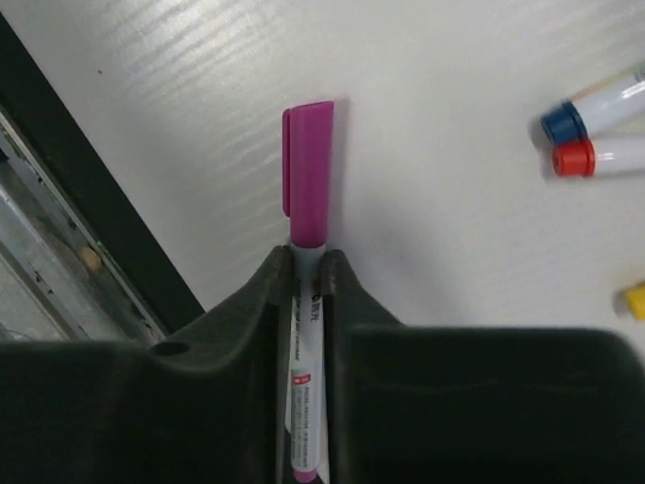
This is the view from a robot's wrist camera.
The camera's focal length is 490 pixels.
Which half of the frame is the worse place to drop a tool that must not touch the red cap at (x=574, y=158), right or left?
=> Right.
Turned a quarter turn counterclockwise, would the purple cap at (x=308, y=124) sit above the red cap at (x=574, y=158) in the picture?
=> No.
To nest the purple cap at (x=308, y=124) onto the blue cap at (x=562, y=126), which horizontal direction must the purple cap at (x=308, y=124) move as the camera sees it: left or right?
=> Right.
